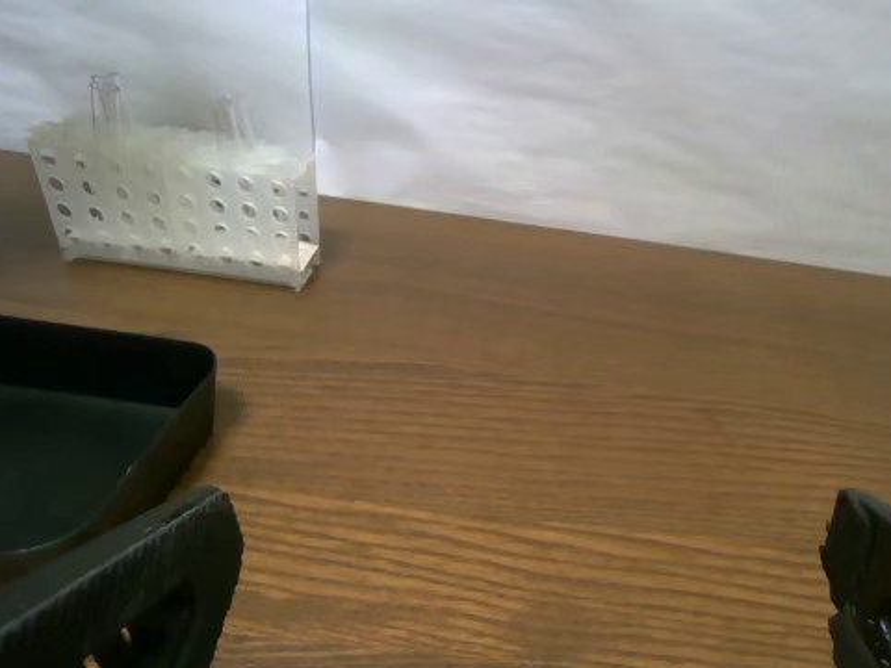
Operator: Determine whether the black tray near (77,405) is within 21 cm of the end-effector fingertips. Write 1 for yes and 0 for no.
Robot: 0
